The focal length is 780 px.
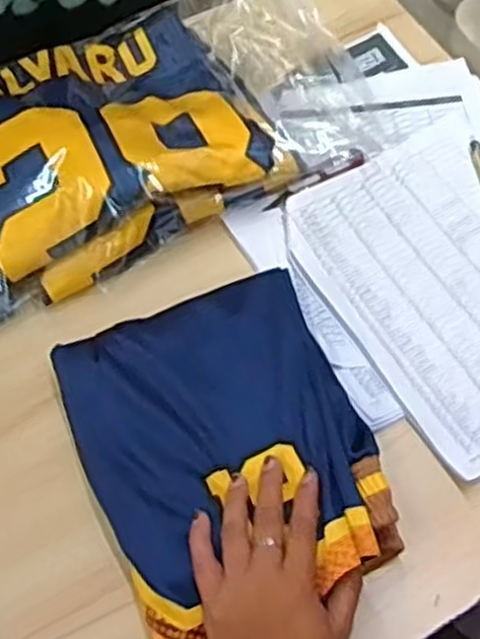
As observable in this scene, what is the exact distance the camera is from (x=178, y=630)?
49.4 centimetres

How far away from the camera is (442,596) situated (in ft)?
1.736

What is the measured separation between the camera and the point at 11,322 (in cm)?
62.6

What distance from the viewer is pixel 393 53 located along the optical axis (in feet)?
2.490

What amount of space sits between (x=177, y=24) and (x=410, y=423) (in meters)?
0.401

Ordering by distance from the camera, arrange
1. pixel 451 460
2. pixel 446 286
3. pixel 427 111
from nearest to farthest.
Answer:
pixel 451 460 < pixel 446 286 < pixel 427 111

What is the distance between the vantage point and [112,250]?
0.634 m

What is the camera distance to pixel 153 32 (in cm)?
69.9

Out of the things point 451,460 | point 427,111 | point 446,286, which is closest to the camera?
point 451,460

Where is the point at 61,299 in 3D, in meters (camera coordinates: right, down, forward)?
(-0.141, -0.015, 0.633)

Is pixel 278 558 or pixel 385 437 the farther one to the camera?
pixel 385 437

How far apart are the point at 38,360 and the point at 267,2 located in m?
0.372

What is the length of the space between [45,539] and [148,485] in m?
0.095

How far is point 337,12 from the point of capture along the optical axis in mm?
794

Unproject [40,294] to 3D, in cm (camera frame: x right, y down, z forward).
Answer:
(-15.7, -1.9, 63.4)

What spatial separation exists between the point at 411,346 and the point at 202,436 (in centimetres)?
18.6

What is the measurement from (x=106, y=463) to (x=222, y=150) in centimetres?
26.3

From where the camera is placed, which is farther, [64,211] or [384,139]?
[384,139]

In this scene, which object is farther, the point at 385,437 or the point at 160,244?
the point at 160,244

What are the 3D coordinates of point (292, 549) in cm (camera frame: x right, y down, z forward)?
(3.4, 14.9, 49.8)

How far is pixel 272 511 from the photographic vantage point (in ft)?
1.692

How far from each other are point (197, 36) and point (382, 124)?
18.9 centimetres

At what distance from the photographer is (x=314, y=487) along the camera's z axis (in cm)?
51.7
